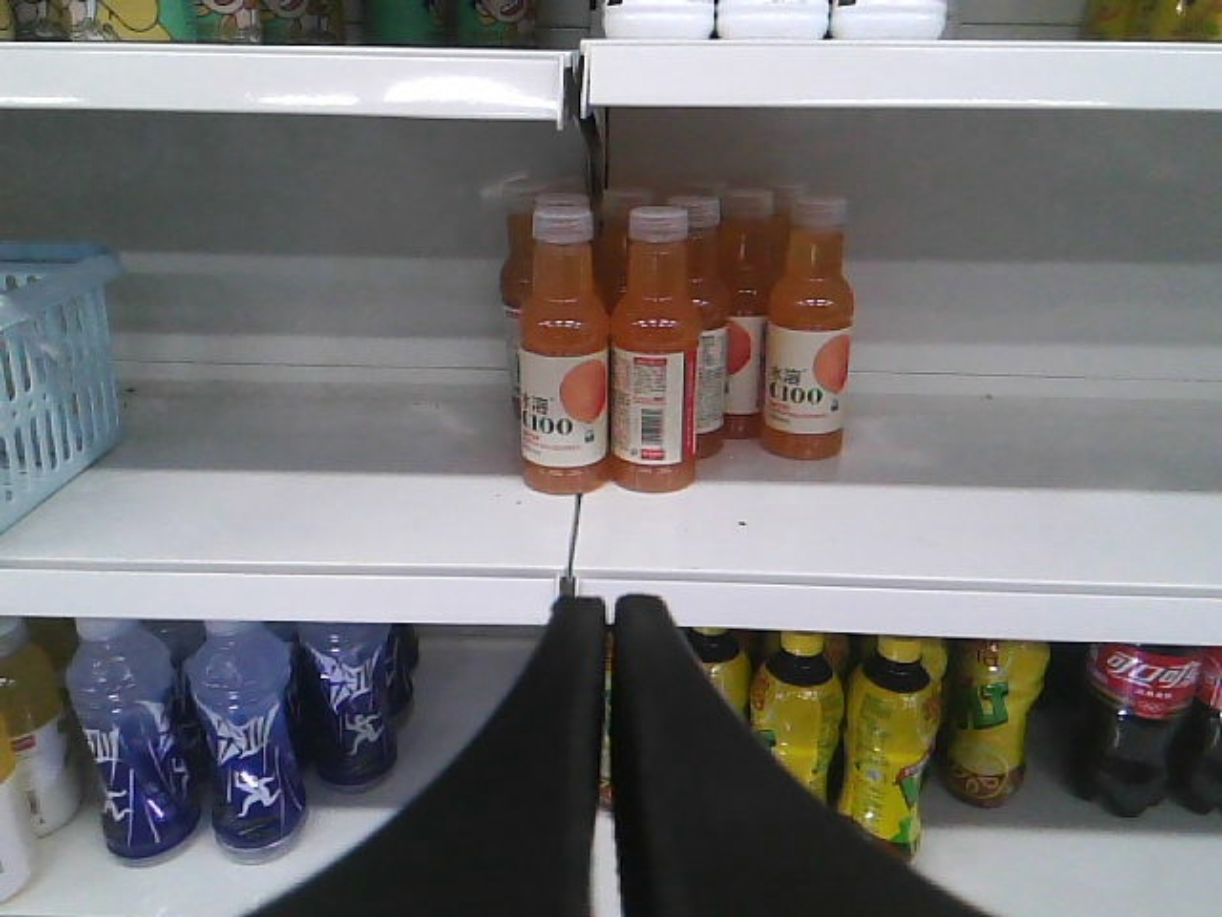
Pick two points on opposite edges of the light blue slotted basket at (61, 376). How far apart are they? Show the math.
Physical size ≈ 18.6 cm
Edge pixels: (61, 245), (61, 486)
Apparent size = 486 − 245 = 241 px
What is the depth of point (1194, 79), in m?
0.445
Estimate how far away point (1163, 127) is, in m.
0.786
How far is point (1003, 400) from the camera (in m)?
0.861
